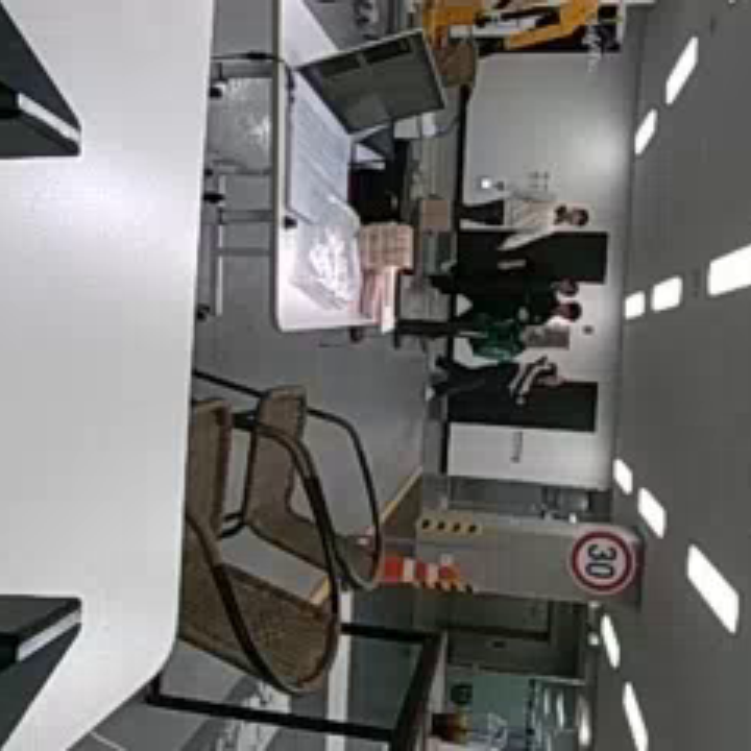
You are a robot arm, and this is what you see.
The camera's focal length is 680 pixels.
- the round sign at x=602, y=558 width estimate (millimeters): 445
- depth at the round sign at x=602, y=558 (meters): 4.665
